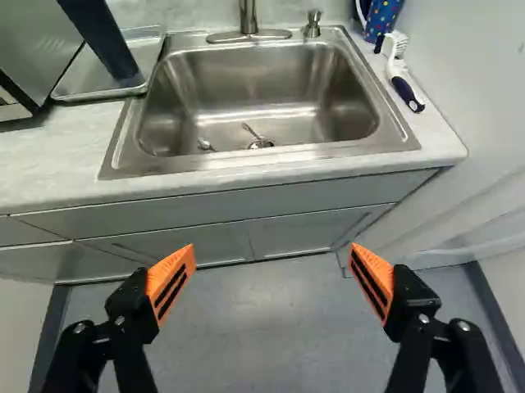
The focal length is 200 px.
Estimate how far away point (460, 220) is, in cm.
41.7
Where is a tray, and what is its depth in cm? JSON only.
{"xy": [89, 78], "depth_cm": 49.5}
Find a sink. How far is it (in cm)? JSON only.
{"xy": [312, 86], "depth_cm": 67.8}
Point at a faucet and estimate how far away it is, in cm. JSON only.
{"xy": [248, 18], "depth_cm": 55.4}
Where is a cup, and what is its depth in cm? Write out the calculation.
Pixel: (102, 42)
Edges: (91, 48), (119, 29)
Span in pixels = sqrt((119 - 91)^2 + (48 - 29)^2) = 34 px
Actual span: about 7.7 cm
Distance from the camera = focal length * actual span / span in pixels = 200 * 7.7 / 34 = 45.3 cm
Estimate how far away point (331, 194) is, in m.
0.466
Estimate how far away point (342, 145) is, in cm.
39.7
